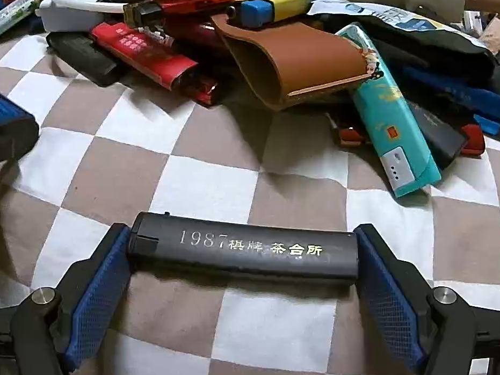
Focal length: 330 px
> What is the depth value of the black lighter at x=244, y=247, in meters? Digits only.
0.105
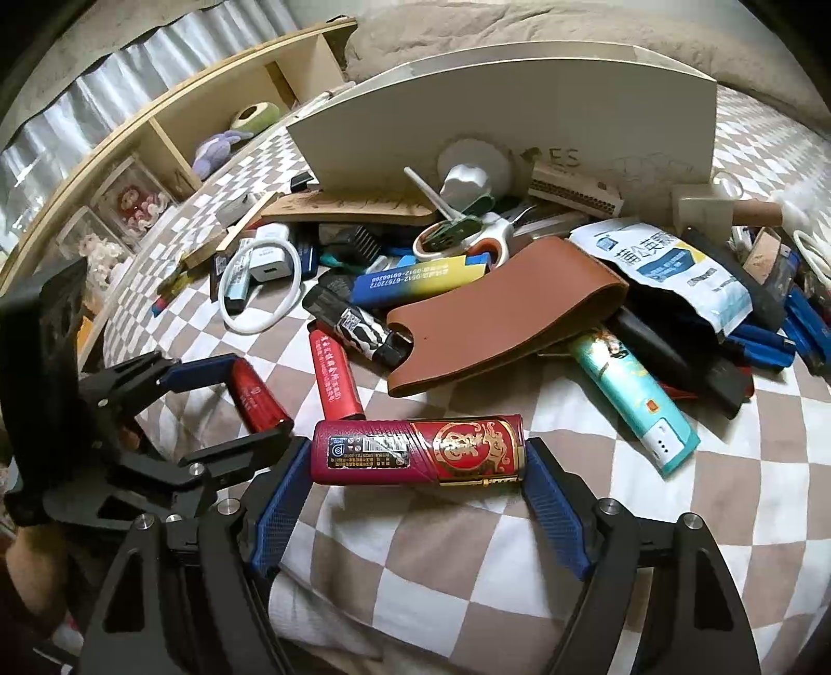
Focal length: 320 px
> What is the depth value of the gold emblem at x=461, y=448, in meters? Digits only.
0.102
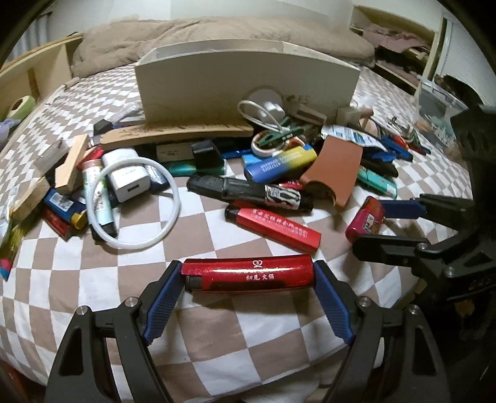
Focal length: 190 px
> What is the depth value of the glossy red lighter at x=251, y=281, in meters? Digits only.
0.104
